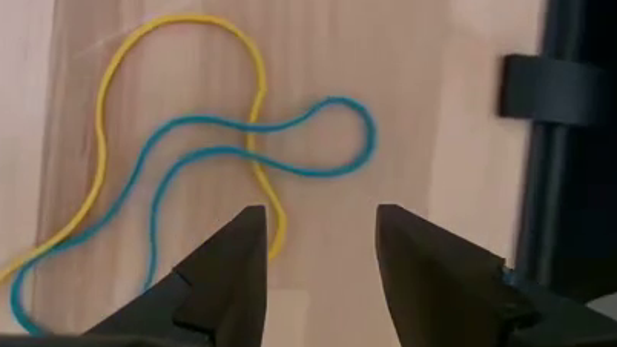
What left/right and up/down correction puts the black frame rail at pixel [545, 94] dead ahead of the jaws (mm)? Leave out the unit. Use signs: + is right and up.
+97, +8
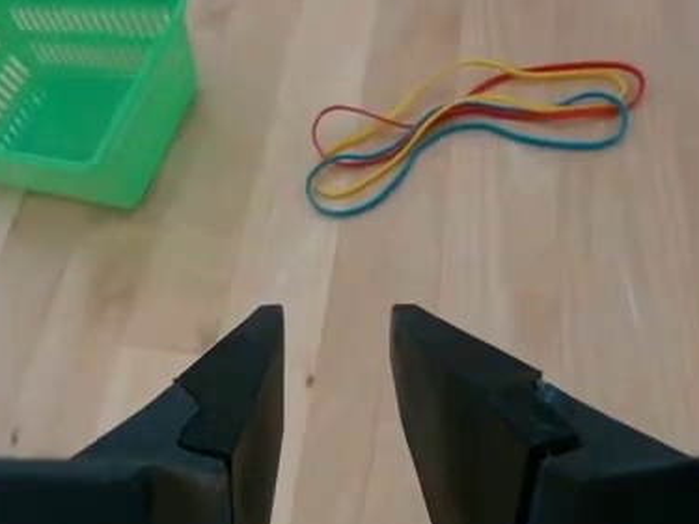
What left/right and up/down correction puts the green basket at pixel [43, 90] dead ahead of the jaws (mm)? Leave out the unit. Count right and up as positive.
-164, +13
